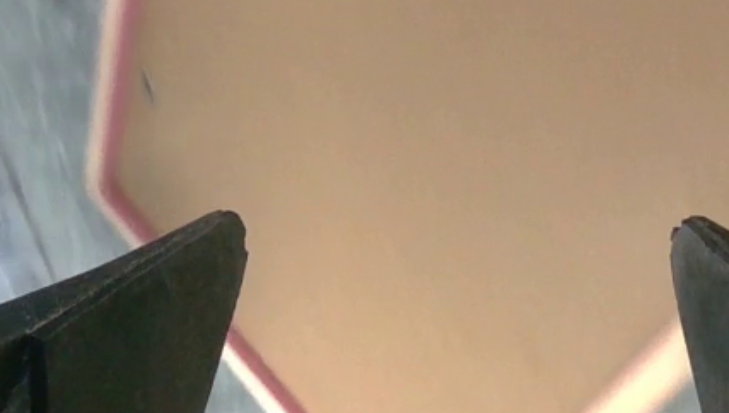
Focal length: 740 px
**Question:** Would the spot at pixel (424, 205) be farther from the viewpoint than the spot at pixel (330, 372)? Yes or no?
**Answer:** No

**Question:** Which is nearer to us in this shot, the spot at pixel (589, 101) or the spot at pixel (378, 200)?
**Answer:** The spot at pixel (589, 101)

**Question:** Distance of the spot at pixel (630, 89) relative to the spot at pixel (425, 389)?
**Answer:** 18.9 cm

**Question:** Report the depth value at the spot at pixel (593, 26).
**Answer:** 23.4 cm

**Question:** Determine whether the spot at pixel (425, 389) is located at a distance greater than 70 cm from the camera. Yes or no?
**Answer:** No

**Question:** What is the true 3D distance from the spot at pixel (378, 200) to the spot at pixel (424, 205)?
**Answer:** 2.7 cm

